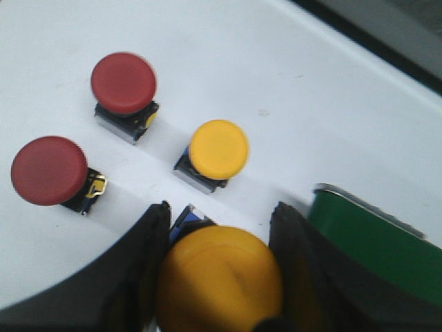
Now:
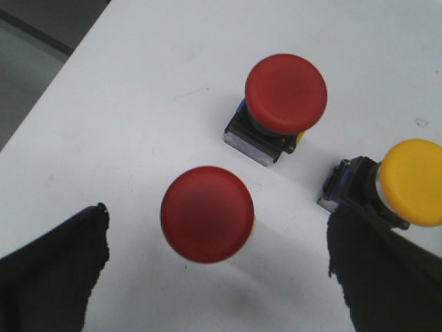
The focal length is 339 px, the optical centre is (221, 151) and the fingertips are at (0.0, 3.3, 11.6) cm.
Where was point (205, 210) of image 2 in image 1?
[44, 167]
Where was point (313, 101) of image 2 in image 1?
[142, 88]
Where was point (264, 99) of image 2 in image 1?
[102, 86]
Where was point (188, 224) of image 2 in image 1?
[29, 177]
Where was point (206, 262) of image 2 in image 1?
[45, 204]
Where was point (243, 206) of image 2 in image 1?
[76, 164]
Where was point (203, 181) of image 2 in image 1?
[45, 146]
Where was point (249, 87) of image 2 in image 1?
[92, 77]
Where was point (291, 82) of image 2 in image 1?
[125, 74]
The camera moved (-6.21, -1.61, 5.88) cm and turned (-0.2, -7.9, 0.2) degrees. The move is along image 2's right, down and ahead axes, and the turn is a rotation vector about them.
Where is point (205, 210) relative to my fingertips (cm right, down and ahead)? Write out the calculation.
In image 1: (44, 167)
Lens distortion: small
With the camera's turn undone = (44, 167) rotated by (0.2, 7.9, -0.2) degrees = (100, 165)
Disparity in x = 100 − 205 = -105 px
Pixels from centre = 100 − 221 = -121 px
Depth = (focal length × move right − pixels from centre × move ahead) / disparity = (339 × (-6.21) − (-121) × 5.88) / (-105) = (-2105.19 − (-711.48)) / (-105) = -1393.71 / (-105) = 13.3 cm
Right of the camera = (x − centre x) × depth / focal length = (205 − 221) × 13.3 / 339 = -0.6 cm
Down from the camera = (y − centre y) × depth / focal length = (210 − 151) × 13.3 / 339 = 2.3 cm
Offset = (right, down, depth) − fingertips = (-0.6, 2.3, 13.3) − (0.0, 3.3, 11.6) = (-0.6, -1.0, 1.7) cm
Between the fingers? no
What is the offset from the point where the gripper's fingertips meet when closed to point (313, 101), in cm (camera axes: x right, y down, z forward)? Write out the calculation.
In image 1: (142, 88)
Lens distortion: small
With the camera's turn undone = (142, 88) rotated by (0.2, 7.9, -0.2) degrees = (190, 88)
Disparity in x = 190 − 313 = -123 px
Pixels from centre = 190 − 221 = -31 px
Depth = (focal length × move right − pixels from centre × move ahead) / disparity = (339 × (-6.21) − (-31) × 5.88) / (-123) = (-2105.19 − (-182.28)) / (-123) = -1922.91 / (-123) = 15.6 cm
Right of the camera = (x − centre x) × depth / focal length = (313 − 221) × 15.6 / 339 = 4.2 cm
Down from the camera = (y − centre y) × depth / focal length = (101 − 151) × 15.6 / 339 = -2.3 cm
Offset = (right, down, depth) − fingertips = (4.2, -2.3, 15.6) − (0.0, 3.3, 11.6) = (4.2, -5.6, 4.0) cm
Between the fingers? no
